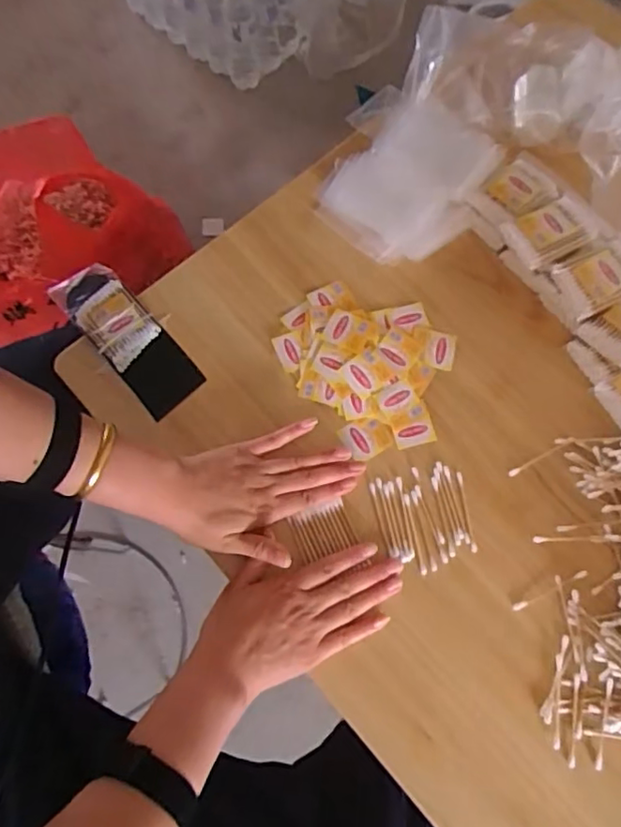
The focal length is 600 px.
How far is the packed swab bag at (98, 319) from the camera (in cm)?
60.3
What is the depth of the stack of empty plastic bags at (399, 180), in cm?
62.1
